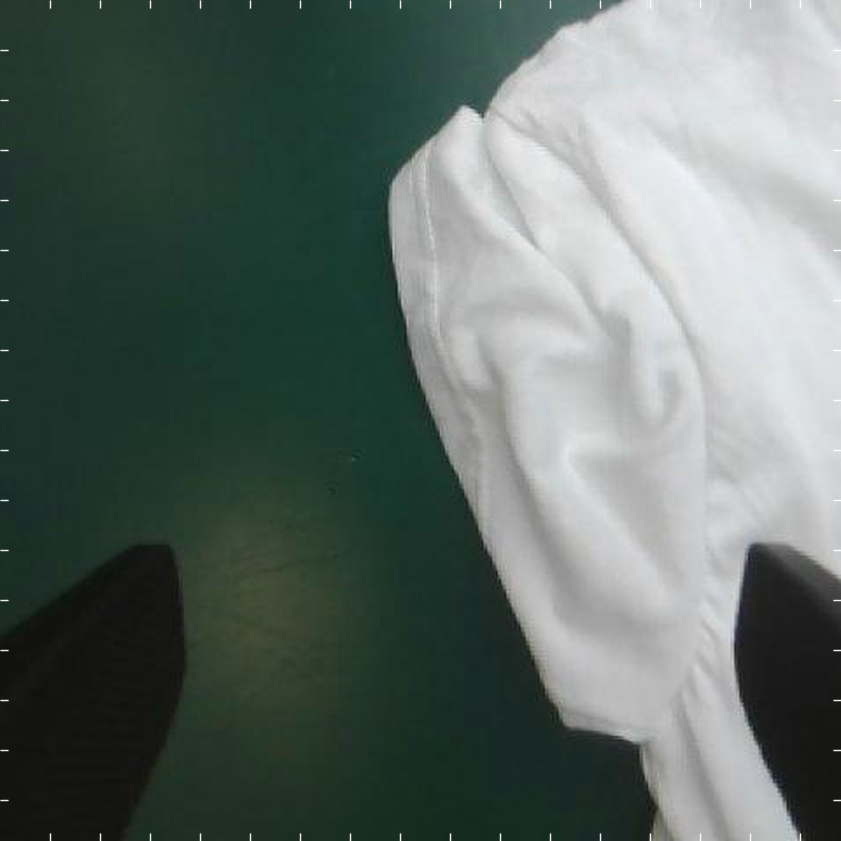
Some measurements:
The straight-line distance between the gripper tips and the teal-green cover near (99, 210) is 24 centimetres.
